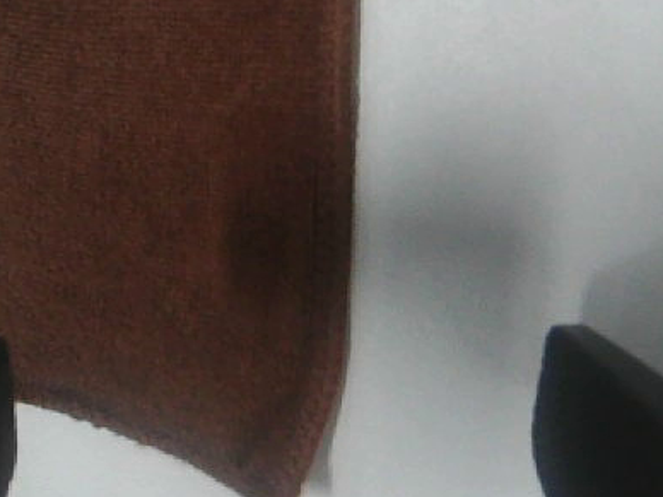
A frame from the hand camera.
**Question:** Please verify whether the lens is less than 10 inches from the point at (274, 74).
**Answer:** yes

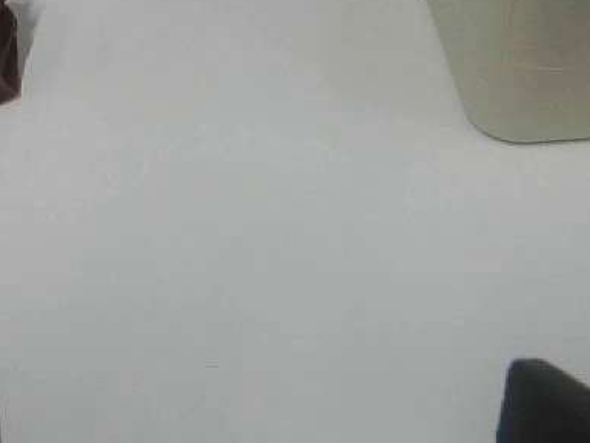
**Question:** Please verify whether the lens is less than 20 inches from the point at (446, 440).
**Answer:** yes

